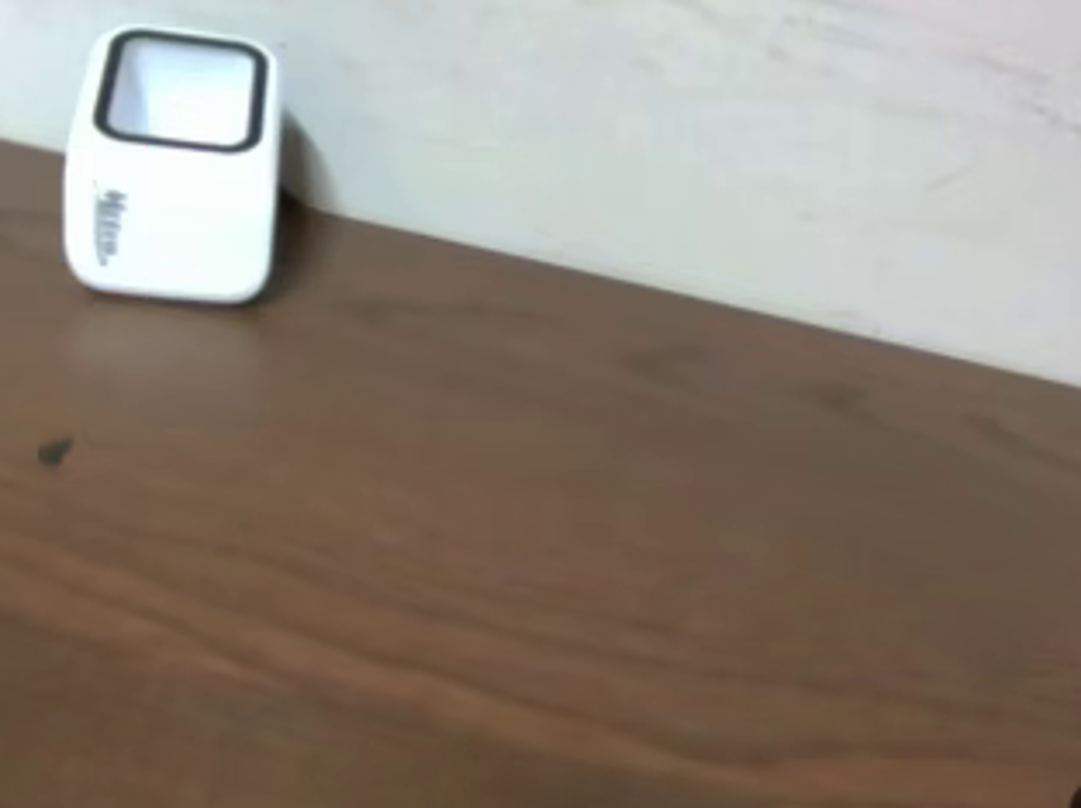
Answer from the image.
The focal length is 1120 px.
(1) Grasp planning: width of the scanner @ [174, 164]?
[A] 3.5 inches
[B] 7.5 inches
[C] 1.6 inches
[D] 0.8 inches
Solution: A
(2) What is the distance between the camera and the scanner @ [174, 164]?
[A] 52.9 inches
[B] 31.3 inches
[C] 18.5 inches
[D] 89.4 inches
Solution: C
